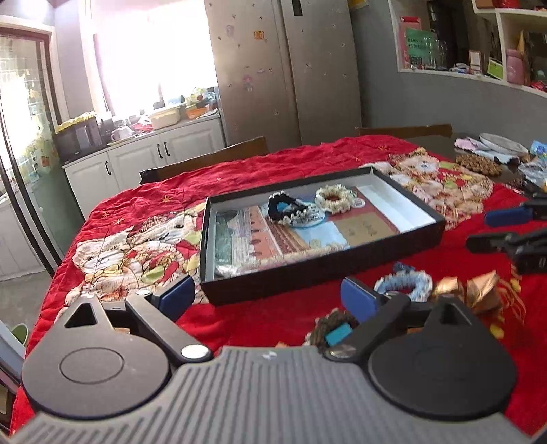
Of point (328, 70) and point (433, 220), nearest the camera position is point (433, 220).
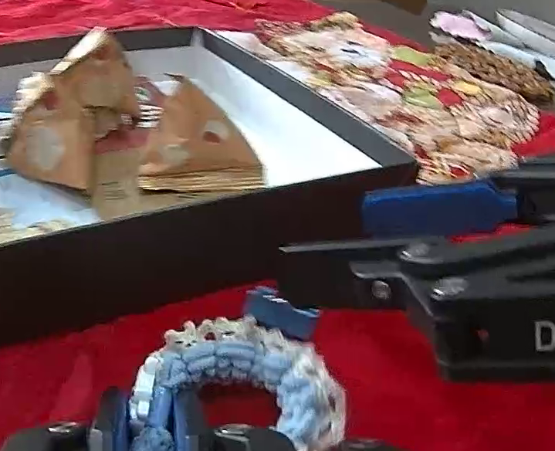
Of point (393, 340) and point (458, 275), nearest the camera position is point (458, 275).
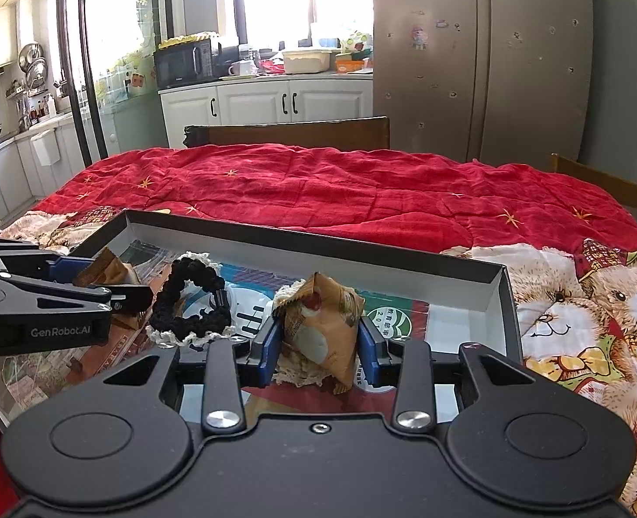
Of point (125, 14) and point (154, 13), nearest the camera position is point (125, 14).
